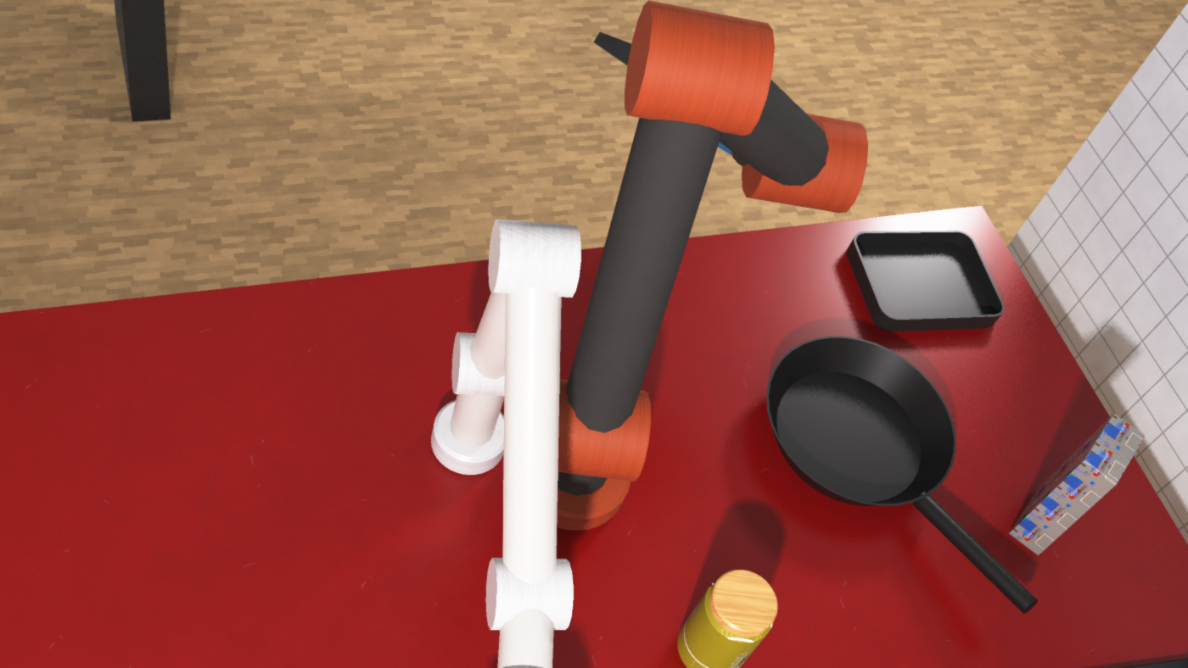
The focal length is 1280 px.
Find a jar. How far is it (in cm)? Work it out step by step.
Location: (728, 621)
Opposite edges: (697, 604), (758, 644)
Size in pixels = √((758 - 697)² + (644 - 604)²) = 73 px
Physical size ≈ 7.1 cm
Depth = focal length · physical size / size in pixels = 1280 · 7.1 / 73 = 124.5 cm
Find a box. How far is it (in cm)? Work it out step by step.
Location: (1078, 484)
Opposite edges: (1021, 542), (1134, 428)
Size in pixels = √((1134 - 1021)² + (542 - 428)²) = 161 px
Physical size ≈ 19.2 cm
Depth = focal length · physical size / size in pixels = 1280 · 19.2 / 161 = 152.6 cm
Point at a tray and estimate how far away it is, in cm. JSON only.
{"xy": [924, 281], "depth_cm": 175.0}
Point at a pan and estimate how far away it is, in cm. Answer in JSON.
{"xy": [872, 436], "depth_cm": 157.2}
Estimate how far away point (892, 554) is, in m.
1.48
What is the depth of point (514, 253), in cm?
106.9
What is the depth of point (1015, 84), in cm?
344.7
